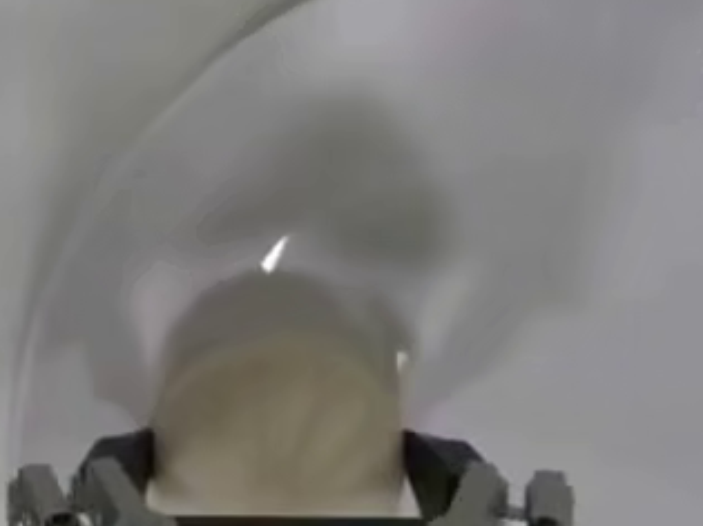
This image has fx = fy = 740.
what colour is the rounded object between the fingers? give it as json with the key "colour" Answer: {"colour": "beige"}
In this picture, how far from the camera is pixel (501, 397), in cm? Reply in plain English. Answer: The range from the camera to pixel (501, 397) is 25.3 centimeters.
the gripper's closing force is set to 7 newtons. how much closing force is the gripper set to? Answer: 7 newtons
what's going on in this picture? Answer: a robot gripper has its two fingers on either side of a rounded object, over a glossy, curved surface.
What's the depth to pixel (666, 141), in cm? Reply in plain English. Answer: Along the camera's viewing axis, pixel (666, 141) is 24.4 centimeters out.
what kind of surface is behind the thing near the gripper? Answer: a smooth, shiny, pale grey-white surface with a curved edge on the left.
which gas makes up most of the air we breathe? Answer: nitrogen
How far back from the lens is the point at (277, 408), in cm? Reply in plain English. Answer: Seen from the camera, the point at (277, 408) lies at a depth of 22.3 centimeters.
